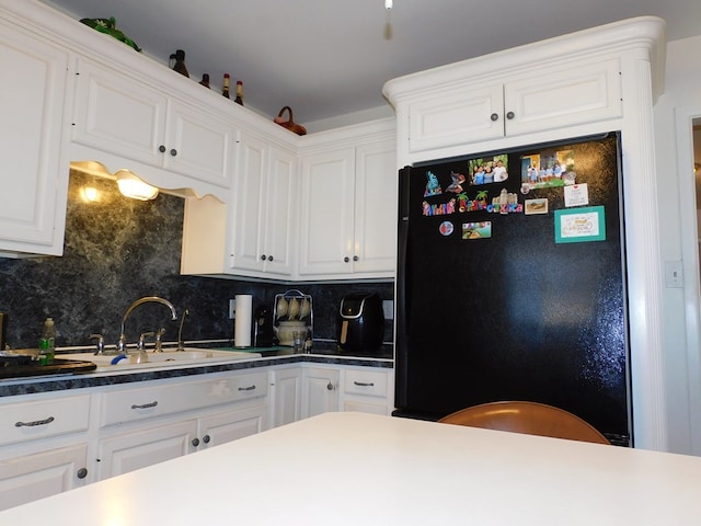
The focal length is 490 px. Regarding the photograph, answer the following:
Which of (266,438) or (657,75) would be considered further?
(657,75)

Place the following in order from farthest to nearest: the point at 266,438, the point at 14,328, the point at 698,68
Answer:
the point at 698,68, the point at 14,328, the point at 266,438

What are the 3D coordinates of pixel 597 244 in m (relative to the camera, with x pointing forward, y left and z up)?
(1.86, -0.93, 0.07)

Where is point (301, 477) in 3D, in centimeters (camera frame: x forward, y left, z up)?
(66, 7, -29)

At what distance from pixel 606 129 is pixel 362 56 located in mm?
1394

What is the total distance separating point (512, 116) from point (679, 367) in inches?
57.6

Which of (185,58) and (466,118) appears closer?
(466,118)

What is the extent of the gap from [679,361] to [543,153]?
1.28 m

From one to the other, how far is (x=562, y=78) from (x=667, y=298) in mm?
1223

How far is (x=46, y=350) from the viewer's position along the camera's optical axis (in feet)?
6.79

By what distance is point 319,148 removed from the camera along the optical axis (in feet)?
10.5

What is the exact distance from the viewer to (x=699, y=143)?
4.09 metres

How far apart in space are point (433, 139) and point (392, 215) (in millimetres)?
608

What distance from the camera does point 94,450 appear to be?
5.73ft

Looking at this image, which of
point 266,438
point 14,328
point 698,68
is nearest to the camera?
point 266,438

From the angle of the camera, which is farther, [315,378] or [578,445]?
[315,378]

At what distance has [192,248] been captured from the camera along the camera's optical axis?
111 inches

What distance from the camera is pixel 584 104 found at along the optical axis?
81.4 inches

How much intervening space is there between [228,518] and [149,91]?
223 cm

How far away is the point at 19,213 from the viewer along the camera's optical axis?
1.81 m

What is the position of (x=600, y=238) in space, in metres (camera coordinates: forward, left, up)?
(1.85, -0.94, 0.09)

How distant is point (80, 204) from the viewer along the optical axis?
2328 millimetres

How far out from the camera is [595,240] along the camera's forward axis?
1.86 m
